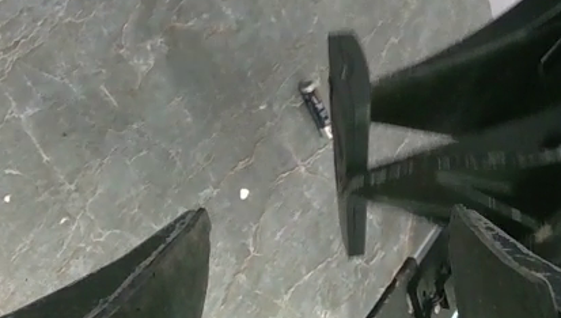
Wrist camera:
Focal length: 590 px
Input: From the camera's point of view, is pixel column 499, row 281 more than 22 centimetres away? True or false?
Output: false
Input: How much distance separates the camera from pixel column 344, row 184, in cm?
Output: Pixel column 344, row 184 lies at roughly 22.9 centimetres from the camera.
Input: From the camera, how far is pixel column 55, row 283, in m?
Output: The range from the camera to pixel column 55, row 283 is 0.262 metres.
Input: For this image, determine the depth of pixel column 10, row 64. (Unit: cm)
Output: From the viewpoint of this photo, pixel column 10, row 64 is 25.0 centimetres away.
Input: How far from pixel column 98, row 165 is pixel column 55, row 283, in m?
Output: A string stretched from pixel column 55, row 283 to pixel column 98, row 165 would measure 0.055 metres.
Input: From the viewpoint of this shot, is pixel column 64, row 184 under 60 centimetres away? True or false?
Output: true
